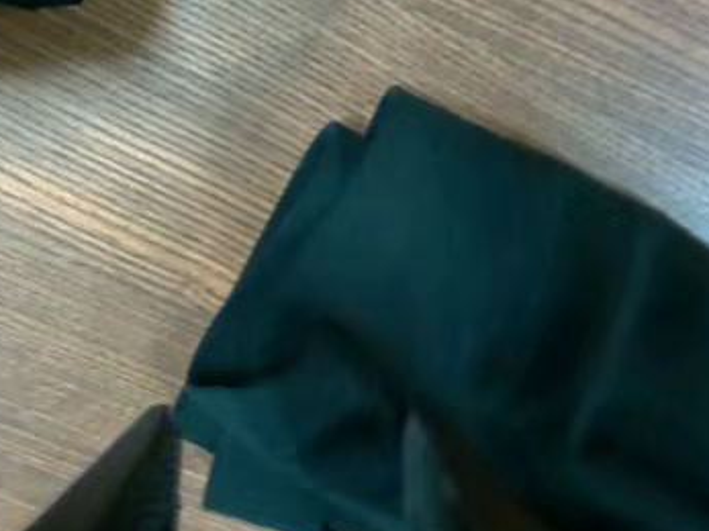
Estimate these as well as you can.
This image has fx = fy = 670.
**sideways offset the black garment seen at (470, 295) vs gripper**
48 mm to the right.

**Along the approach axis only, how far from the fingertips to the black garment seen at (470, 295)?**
Approximately 82 mm.

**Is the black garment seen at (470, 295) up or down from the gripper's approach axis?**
Down.

